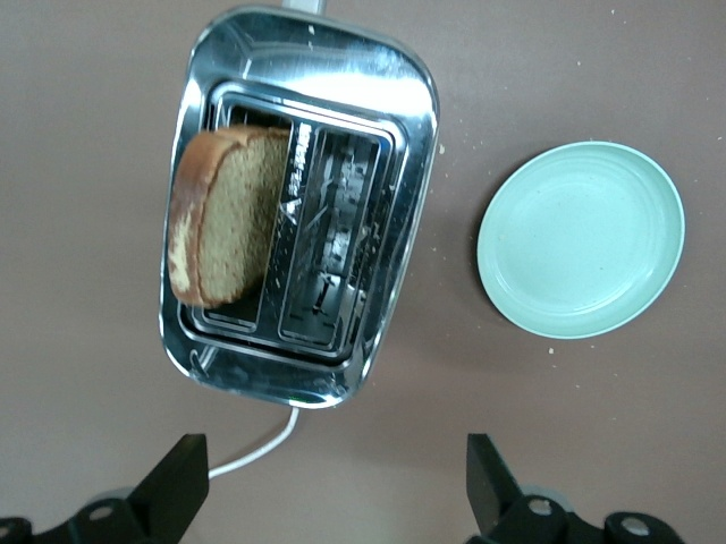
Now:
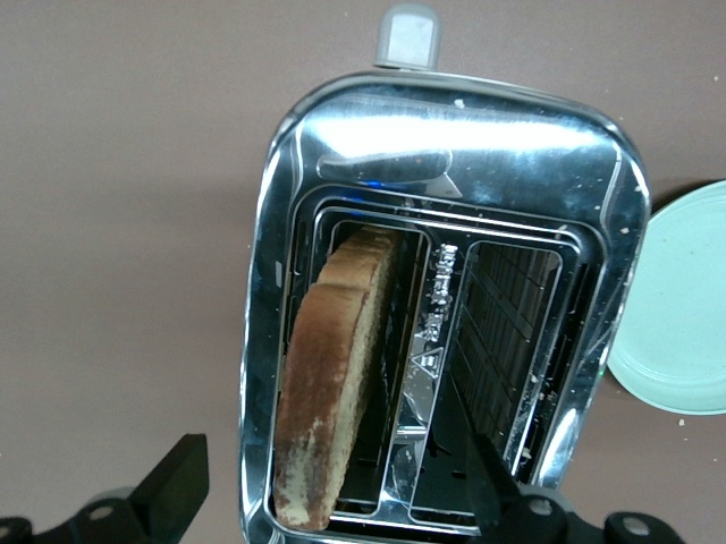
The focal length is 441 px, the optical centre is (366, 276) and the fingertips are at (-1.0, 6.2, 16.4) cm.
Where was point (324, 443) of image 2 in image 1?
[196, 221]
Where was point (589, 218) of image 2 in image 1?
[394, 114]
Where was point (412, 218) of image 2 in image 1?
[282, 106]
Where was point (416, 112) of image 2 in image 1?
[284, 33]
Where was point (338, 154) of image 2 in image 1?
[234, 57]
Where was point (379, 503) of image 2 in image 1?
[257, 321]
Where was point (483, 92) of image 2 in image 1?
[327, 25]
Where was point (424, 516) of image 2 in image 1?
[291, 337]
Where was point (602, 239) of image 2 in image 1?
[404, 131]
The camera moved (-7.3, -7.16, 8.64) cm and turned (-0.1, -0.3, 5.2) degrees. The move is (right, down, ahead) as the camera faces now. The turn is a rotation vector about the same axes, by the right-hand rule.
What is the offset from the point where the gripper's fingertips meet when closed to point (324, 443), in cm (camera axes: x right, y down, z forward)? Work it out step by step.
In image 1: (196, 221)
Lens distortion: small
Corrected for the turn = (196, 221) rotated by (0.1, 0.3, -5.2) degrees = (194, 236)
Parallax in y = 236 - 443 = -207 px
Pixels from centre = 236 - 276 = -40 px
Depth = (focal length × move down - pixels from centre × move ahead) / parallax = (441 × (-7.16) - (-40) × 8.64) / (-207) = (-3157.56 - (-345.6)) / (-207) = -2811.96 / (-207) = 13.6 cm
Right of the camera = (x - centre x) × depth / focal length = (324 - 366) × 13.6 / 441 = -1.3 cm
Down from the camera = (y - centre y) × depth / focal length = (443 - 276) × 13.6 / 441 = 5.2 cm
From the fingertips = (right, down, depth) - fingertips = (-1.3, 5.2, 13.6) - (-1.0, 6.2, 16.4) = (-0.3, -1.0, -2.8) cm
Between the fingers? maybe
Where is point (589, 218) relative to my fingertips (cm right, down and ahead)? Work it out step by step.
In image 1: (394, 114)
Lens distortion: small
Corrected for the turn = (394, 114) rotated by (0.1, 0.3, -5.2) degrees = (381, 111)
Parallax in x = 381 - 589 = -208 px
Pixels from centre = 381 - 366 = 15 px
Depth = (focal length × move right - pixels from centre × move ahead) / parallax = (441 × (-7.3) - 15 × 8.64) / (-208) = (-3219.3 - 129.6) / (-208) = -3348.9 / (-208) = 16.1 cm
Right of the camera = (x - centre x) × depth / focal length = (589 - 366) × 16.1 / 441 = 8.1 cm
Down from the camera = (y - centre y) × depth / focal length = (218 - 276) × 16.1 / 441 = -2.1 cm
From the fingertips = (right, down, depth) - fingertips = (8.1, -2.1, 16.1) - (-1.0, 6.2, 16.4) = (9.1, -8.3, -0.3) cm
Between the fingers? no
